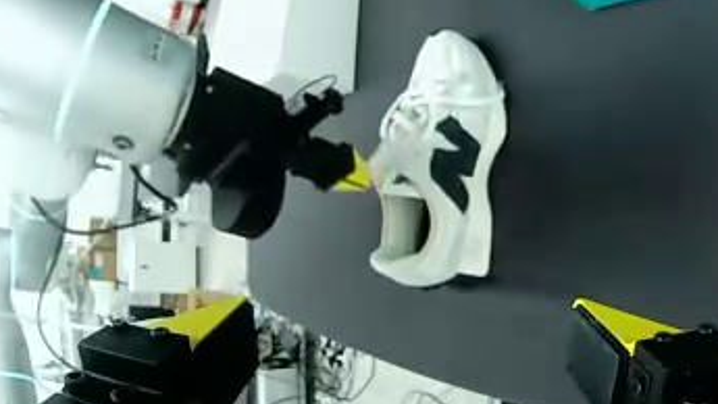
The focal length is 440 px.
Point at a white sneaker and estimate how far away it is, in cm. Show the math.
Position in the image: (442, 134)
Edges: (421, 285), (451, 31)
Size in the image = sqrt((451 - 421)^2 + (285 - 31)^2) = 256 px
True size ≈ 27.7 cm
Depth = focal length * true size / size in the image = 440 * 27.7 / 256 = 47.6 cm
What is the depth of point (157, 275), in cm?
318.0
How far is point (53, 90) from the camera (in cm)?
19.4
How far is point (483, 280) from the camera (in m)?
0.472
